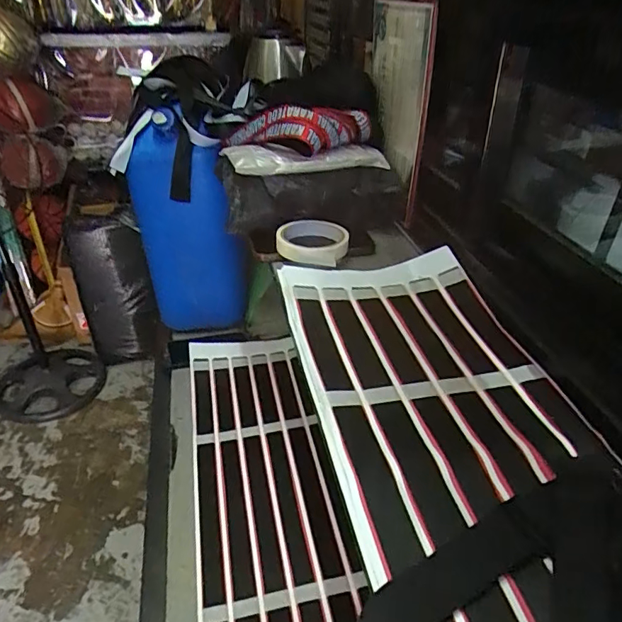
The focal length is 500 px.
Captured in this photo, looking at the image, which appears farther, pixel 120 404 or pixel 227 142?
pixel 120 404

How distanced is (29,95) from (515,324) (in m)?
2.489

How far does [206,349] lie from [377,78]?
56.8 cm

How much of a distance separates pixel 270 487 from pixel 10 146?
7.079 ft

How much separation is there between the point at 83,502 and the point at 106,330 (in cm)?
79.3

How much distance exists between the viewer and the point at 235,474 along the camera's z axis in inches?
29.21

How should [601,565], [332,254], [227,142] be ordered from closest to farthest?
[601,565], [332,254], [227,142]

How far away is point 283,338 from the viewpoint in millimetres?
962

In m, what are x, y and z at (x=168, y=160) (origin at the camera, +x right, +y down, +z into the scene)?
(-0.237, -0.251, 0.842)

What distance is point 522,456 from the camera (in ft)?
1.236

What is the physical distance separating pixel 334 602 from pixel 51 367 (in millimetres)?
1933

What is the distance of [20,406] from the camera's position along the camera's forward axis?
198.3 centimetres

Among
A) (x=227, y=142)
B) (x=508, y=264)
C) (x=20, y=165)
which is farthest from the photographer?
(x=20, y=165)

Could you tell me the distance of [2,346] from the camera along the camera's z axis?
227.1 cm

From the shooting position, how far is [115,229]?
80.12 inches

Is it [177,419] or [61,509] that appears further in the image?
[61,509]

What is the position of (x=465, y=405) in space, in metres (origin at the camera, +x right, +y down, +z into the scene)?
(0.134, 0.082, 0.438)

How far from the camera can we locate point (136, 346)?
2171mm

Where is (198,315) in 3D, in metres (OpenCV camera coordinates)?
(-0.227, 0.009, 1.018)

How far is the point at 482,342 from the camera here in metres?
0.498

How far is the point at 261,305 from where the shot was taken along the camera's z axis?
96.2 cm

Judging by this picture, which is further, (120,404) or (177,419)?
(120,404)

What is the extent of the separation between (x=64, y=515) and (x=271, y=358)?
1091 millimetres
